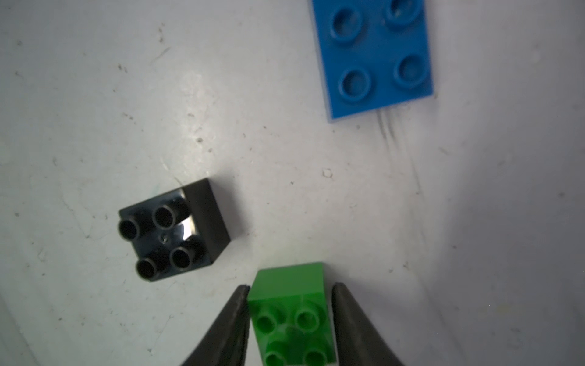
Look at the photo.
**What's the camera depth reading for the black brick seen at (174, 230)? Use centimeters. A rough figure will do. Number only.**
8

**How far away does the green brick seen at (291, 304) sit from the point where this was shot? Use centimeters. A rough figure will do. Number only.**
8

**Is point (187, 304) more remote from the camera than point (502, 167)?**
yes

